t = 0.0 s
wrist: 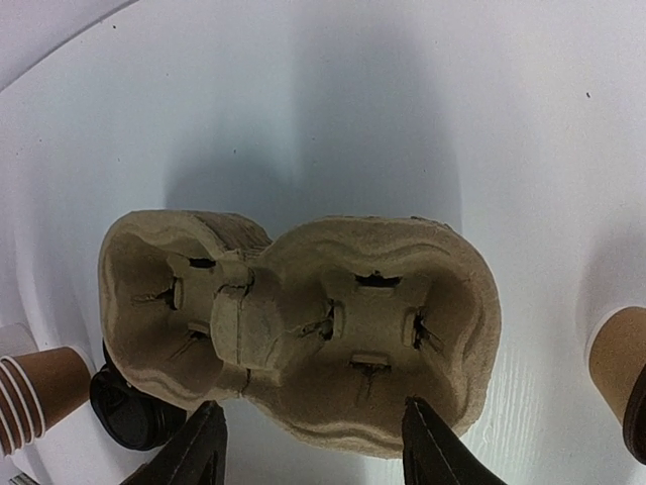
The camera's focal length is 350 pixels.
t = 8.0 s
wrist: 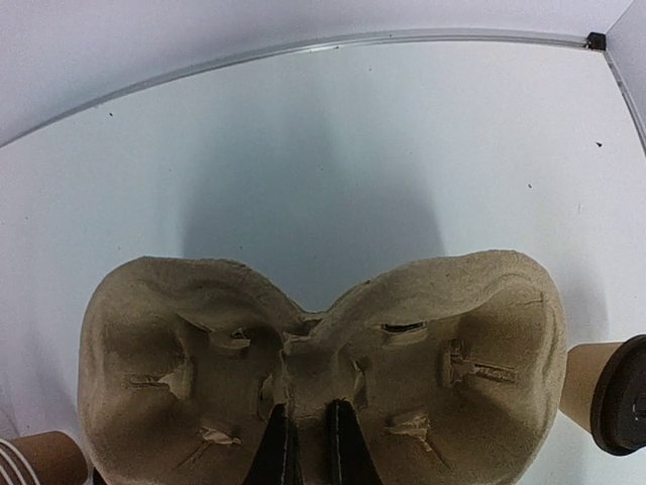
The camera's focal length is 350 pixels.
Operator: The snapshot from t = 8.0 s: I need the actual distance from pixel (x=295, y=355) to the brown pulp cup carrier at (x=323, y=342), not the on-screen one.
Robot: 0.8 cm
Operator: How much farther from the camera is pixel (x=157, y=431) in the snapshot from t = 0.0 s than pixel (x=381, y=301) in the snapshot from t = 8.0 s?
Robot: 15.0 cm
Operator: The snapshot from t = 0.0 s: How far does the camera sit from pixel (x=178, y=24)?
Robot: 25.6 cm
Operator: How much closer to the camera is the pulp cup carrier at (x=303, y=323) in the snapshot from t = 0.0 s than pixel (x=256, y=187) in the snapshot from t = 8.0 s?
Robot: 13.6 cm
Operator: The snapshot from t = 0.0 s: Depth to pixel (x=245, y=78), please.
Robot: 24.2 cm
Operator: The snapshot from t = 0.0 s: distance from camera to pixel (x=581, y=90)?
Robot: 17.9 cm
